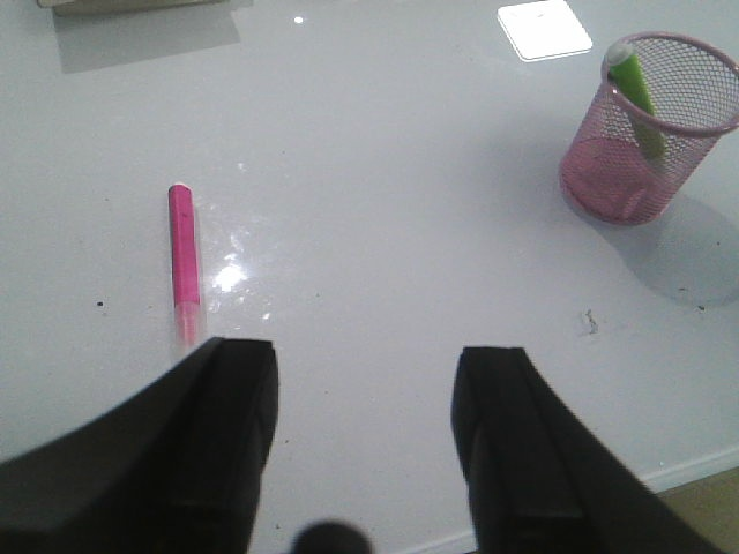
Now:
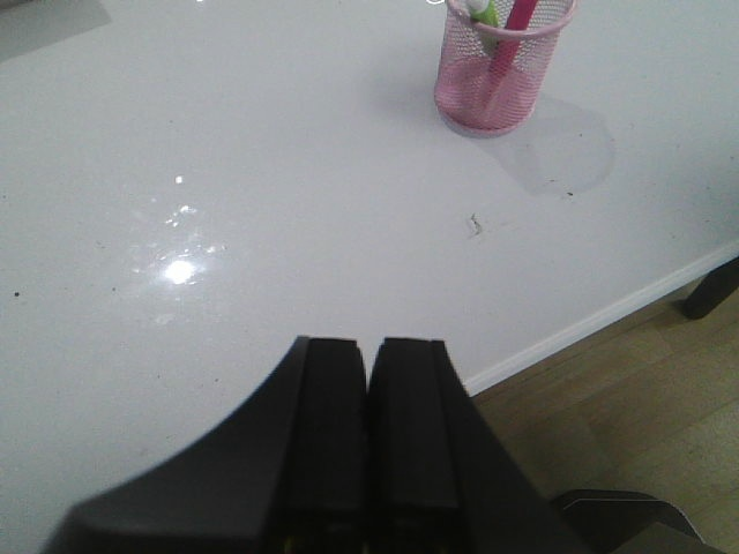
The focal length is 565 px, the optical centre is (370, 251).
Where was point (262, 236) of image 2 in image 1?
[357, 289]
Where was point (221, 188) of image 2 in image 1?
[321, 230]
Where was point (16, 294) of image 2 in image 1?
[99, 304]
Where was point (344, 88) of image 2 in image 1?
[463, 147]
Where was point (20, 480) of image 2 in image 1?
hidden
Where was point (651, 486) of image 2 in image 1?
out of view
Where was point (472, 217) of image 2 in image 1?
[588, 313]
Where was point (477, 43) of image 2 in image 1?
[623, 125]
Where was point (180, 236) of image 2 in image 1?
[273, 273]
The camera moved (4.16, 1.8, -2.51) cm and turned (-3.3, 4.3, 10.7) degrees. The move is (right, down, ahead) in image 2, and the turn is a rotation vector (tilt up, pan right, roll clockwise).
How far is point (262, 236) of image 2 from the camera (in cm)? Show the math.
Same point in image 1: (357, 289)
Lens distortion: small
Corrected for the turn = (357, 289) rotated by (3.3, -4.3, -10.7) degrees = (319, 262)
Parallax in x = 319 - 262 = 57 px
Pixels from centre = 319 - 370 = -51 px
Depth = (focal length * move right - pixels from centre * move ahead) / parallax = (565 * 4.16 - (-51) * (-2.51)) / 57 = (2350.4 - 128.01) / 57 = 2222.39 / 57 = 39.0 cm
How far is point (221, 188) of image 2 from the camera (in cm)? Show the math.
Same point in image 1: (321, 230)
Lens distortion: small
Corrected for the turn = (321, 230) rotated by (3.3, -4.3, -10.7) degrees = (272, 211)
Parallax in x = 272 - 221 = 51 px
Pixels from centre = 272 - 370 = -98 px
Depth = (focal length * move right - pixels from centre * move ahead) / parallax = (565 * 4.16 - (-98) * (-2.51)) / 51 = (2350.4 - 245.98) / 51 = 2104.42 / 51 = 41.3 cm
